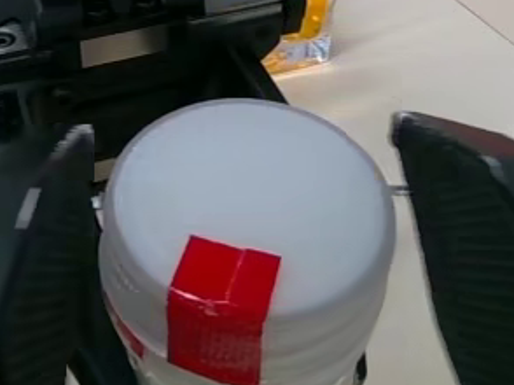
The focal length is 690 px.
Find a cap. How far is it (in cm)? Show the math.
Pixel: (250, 237)
Edges: (104, 233), (388, 269)
Apparent size = √((388 - 104)² + (269 - 233)²) = 286 px
True size ≈ 3.4 cm
Distance from the camera = focal length × true size / apparent size = 690 × 3.4 / 286 = 8.2 cm
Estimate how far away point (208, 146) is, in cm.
9.2
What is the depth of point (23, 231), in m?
0.074
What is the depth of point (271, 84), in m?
0.148
